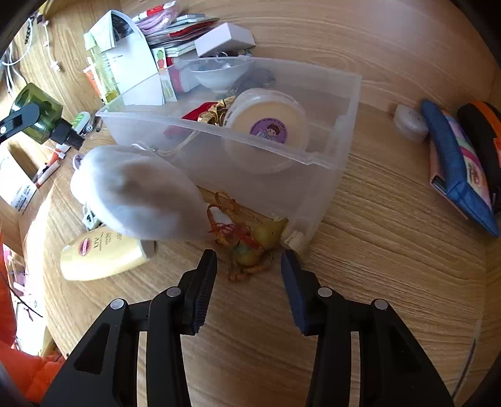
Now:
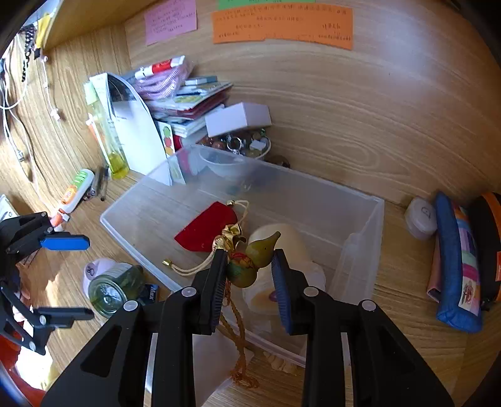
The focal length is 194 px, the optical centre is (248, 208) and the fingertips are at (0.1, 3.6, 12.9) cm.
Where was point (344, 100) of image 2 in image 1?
[319, 18]
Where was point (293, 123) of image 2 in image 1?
[275, 42]
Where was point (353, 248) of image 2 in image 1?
[341, 125]
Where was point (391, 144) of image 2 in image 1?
[368, 53]
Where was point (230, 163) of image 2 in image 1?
[218, 69]
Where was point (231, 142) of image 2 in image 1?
[218, 57]
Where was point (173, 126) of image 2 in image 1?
[166, 49]
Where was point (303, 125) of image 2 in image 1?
[284, 43]
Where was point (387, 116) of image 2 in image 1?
[361, 29]
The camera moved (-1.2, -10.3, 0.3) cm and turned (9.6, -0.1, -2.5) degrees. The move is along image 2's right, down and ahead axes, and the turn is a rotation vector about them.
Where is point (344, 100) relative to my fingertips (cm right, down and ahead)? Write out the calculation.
In image 1: (319, 18)
Lens distortion: too large to triangulate
Depth by eye ~ 20.7 cm
Right of the camera ~ 13.0 cm
Down from the camera ~ -14.6 cm
From the fingertips = (right, down, depth) - fingertips = (13.0, -14.6, 20.7) - (0.1, 3.6, 12.9) = (12.9, -18.2, 7.8) cm
Between the fingers? no
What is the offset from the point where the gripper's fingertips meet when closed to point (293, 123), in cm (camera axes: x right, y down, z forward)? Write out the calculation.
In image 1: (275, 42)
Lens distortion: too large to triangulate
Depth by eye ~ 27.1 cm
Right of the camera ~ 7.0 cm
Down from the camera ~ -13.0 cm
From the fingertips = (right, down, depth) - fingertips = (7.0, -13.0, 27.1) - (0.1, 3.6, 12.9) = (6.9, -16.6, 14.2) cm
Between the fingers? no
